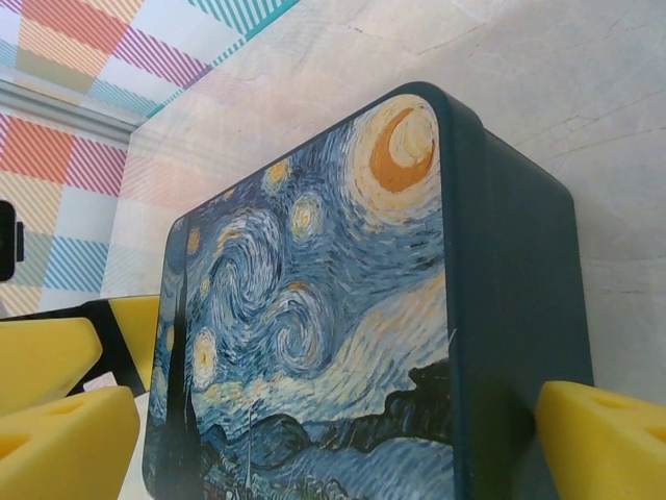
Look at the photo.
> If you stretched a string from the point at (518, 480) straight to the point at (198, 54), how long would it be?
Roughly 19 in.
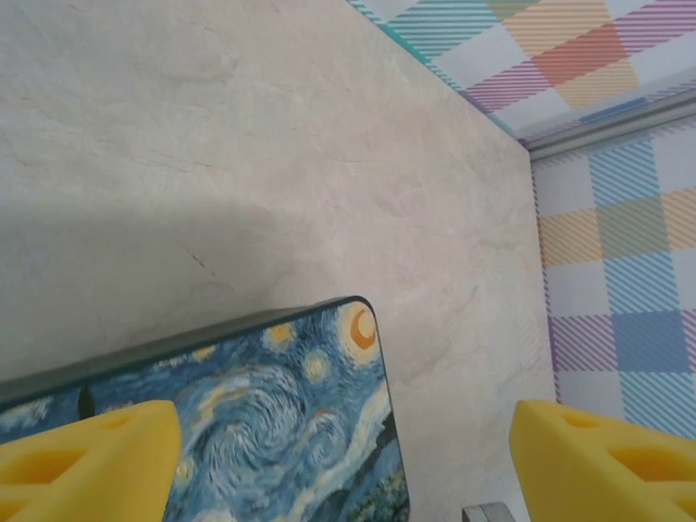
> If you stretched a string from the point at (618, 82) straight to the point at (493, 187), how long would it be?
Roughly 9 in.
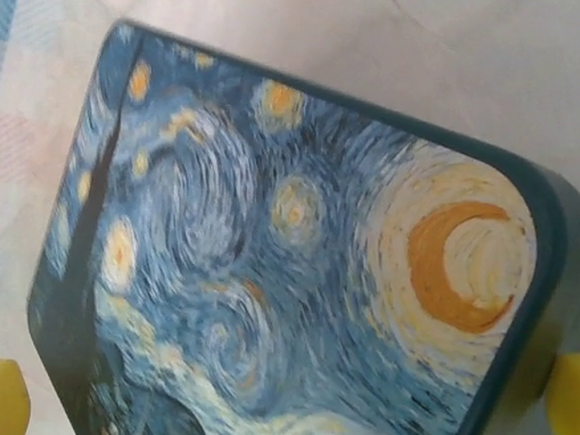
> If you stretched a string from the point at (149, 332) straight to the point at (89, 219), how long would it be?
Roughly 2 in.
